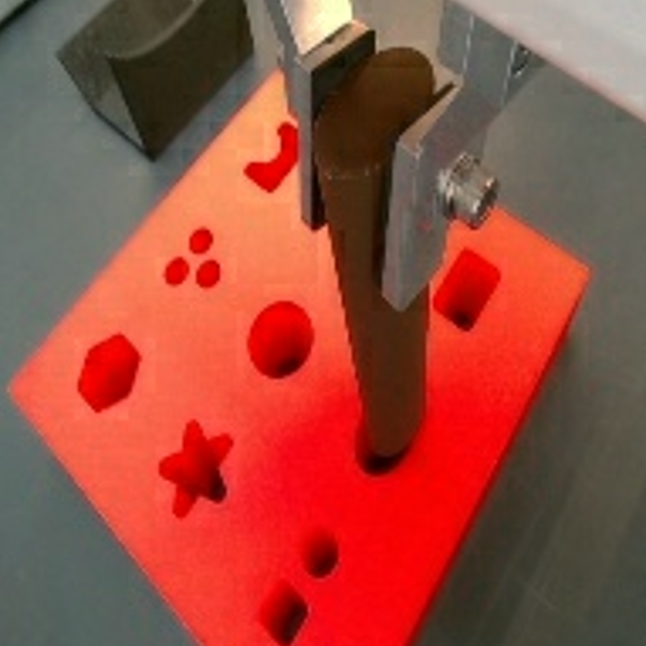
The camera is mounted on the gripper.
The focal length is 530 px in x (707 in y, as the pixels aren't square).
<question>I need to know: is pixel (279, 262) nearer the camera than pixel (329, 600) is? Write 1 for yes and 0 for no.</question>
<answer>0</answer>
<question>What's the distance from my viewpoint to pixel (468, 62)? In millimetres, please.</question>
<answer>Pixel (468, 62) appears at a camera distance of 99 mm.</answer>
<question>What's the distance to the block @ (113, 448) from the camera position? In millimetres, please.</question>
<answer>The camera is separated from the block @ (113, 448) by 270 mm.</answer>
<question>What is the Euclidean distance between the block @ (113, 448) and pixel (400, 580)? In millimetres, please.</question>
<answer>Between the block @ (113, 448) and pixel (400, 580), the distance is 151 mm.</answer>
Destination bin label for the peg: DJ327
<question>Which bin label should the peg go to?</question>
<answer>DJ327</answer>
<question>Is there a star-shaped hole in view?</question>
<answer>Yes, there's a star-shaped hole in the red board.</answer>
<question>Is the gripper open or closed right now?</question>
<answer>Closed on a brown peg</answer>
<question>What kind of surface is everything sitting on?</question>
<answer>It's a plain, smooth grey surface.</answer>
